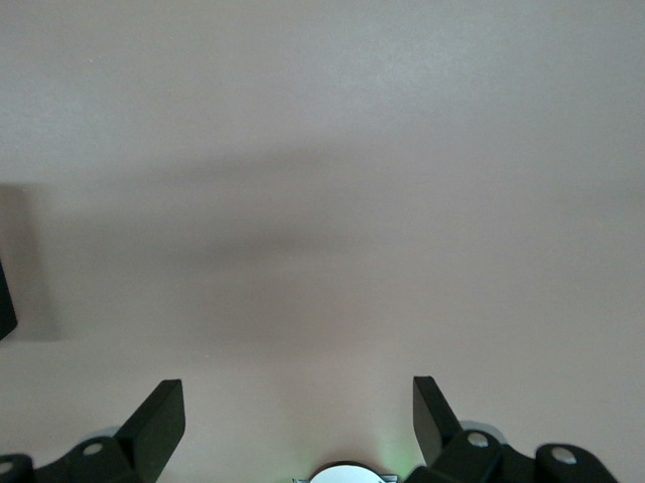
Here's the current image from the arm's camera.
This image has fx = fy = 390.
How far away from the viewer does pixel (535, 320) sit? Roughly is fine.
about 59 cm
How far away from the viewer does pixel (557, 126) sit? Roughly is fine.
about 49 cm
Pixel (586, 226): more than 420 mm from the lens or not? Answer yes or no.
yes
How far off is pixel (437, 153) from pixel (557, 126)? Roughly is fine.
about 15 cm
